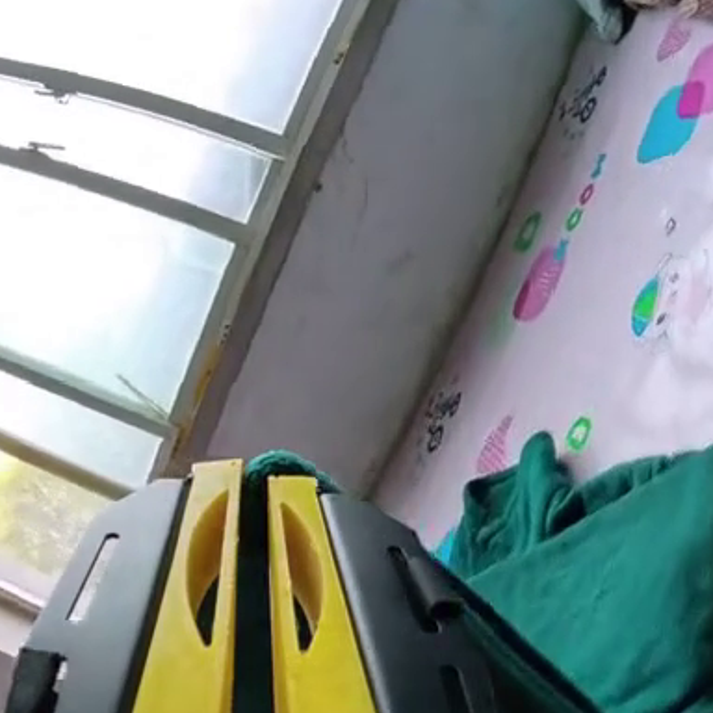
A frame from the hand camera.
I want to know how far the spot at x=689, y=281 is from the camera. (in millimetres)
~479 millimetres
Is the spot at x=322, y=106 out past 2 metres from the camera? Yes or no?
no
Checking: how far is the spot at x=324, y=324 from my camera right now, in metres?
~1.117 metres
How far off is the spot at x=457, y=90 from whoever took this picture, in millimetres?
~1083 millimetres
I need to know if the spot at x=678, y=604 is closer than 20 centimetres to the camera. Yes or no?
no
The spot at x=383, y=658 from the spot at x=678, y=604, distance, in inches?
~11.3 inches
